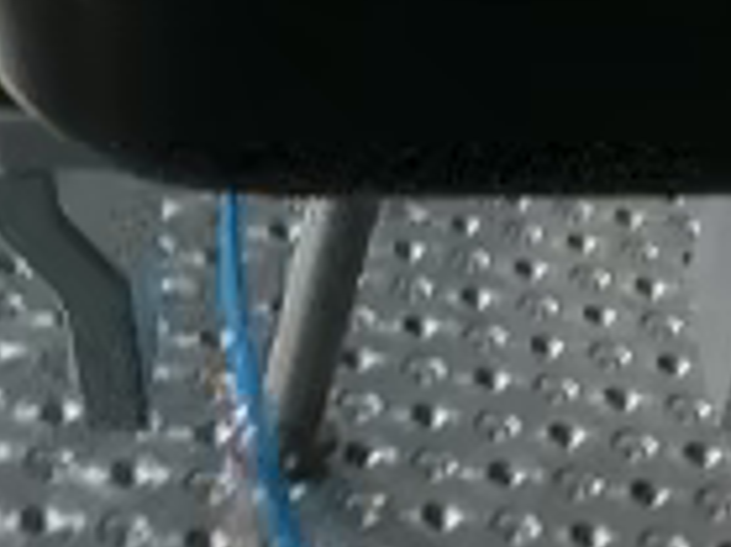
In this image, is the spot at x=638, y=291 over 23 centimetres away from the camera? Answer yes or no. Yes.
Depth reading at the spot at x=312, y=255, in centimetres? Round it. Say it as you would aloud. Twenty-seven centimetres.
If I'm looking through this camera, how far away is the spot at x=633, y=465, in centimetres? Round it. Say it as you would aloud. Thirty-one centimetres.
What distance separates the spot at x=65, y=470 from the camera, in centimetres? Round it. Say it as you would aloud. Twenty-eight centimetres.
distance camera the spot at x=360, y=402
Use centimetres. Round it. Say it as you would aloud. Thirty-one centimetres.
